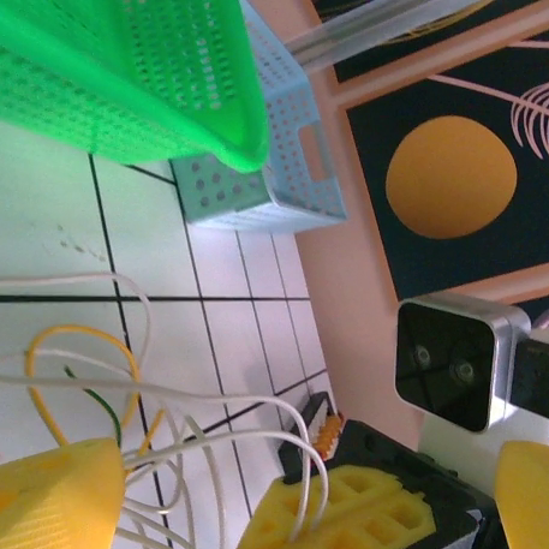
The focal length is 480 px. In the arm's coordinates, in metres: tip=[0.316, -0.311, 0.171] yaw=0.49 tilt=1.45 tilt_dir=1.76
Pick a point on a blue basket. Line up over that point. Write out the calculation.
Blue basket: at (226, 201)
Spot straight below the gripper: left of the picture
Error right in the picture ≈ 0.092 m
Error up in the picture ≈ 0.279 m
Picture right, in the arm's axes = (cos(yaw), sin(yaw)) = (cos(0.49), sin(0.49)) = (0.882, 0.471)
Picture up, in the arm's axes = (-sin(yaw), cos(yaw)) = (-0.471, 0.882)
Move = error right × picture right + error up × picture up = 0.092 × (0.882, 0.471) + 0.279 × (-0.471, 0.882) = (-0.050, 0.289) m
New position = tip + move = (0.316, -0.311) + (-0.050, 0.289) = (0.266, -0.022) m
Distance to move = √((-0.050)² + 0.289²) = 0.293 m
Lined up before the move (within 0.02 m)? 0.293 ≥ 0.02, so no
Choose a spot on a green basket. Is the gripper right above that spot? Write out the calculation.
Green basket: at (132, 81)
Spot straight below the gripper: left of the picture
Error right in the picture ≈ -0.044 m (as if seen from straight overhead; perspective puts the point's pixel right of the landing spot)
Error up in the picture ≈ 0.148 m
Picture right, in the arm's axes = (cos(yaw), sin(yaw)) = (cos(0.49), sin(0.49)) = (0.882, 0.471)
Picture up, in the arm's axes = (-sin(yaw), cos(yaw)) = (-0.471, 0.882)
Move = error right × picture right + error up × picture up = -0.044 × (0.882, 0.471) + 0.148 × (-0.471, 0.882) = (-0.109, 0.110) m
New position = tip + move = (0.316, -0.311) + (-0.109, 0.110) = (0.207, -0.201) m
Distance to move = √((-0.109)² + 0.110²) = 0.155 m
Lined up (within 0.02 m)? 0.155 ≥ 0.02, so no
